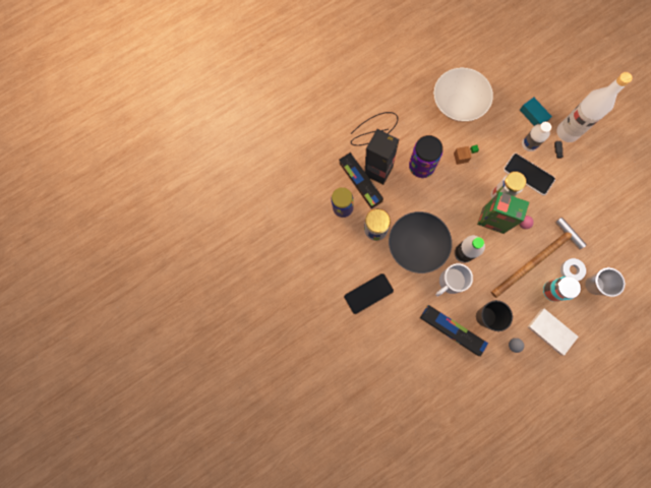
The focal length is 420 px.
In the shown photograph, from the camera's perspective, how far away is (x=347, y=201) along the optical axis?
121.8 cm

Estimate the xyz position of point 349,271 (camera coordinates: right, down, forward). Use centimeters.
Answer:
(7.6, 8.6, 128.7)

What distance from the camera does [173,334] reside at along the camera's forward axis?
50.67 inches

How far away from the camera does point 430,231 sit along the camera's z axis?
128.0 centimetres

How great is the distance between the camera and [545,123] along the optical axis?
1218mm

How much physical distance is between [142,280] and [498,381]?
111.1 centimetres

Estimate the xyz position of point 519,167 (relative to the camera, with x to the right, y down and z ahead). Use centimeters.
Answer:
(62.3, -24.7, 130.8)

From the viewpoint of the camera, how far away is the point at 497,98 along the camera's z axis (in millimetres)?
1371

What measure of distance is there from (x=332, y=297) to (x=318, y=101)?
2.159 feet

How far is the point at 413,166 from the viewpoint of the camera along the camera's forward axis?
1280 millimetres

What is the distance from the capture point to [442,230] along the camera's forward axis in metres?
1.248

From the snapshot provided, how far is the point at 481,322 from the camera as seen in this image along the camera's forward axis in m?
1.160

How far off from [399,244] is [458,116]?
48.0cm

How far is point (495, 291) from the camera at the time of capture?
1219mm

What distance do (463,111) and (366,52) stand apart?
0.391 m

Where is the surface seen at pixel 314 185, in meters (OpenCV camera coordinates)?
(-0.032, -0.188, 1.353)

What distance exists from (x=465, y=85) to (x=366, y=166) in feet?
1.522

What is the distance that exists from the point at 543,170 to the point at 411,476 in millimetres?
1007
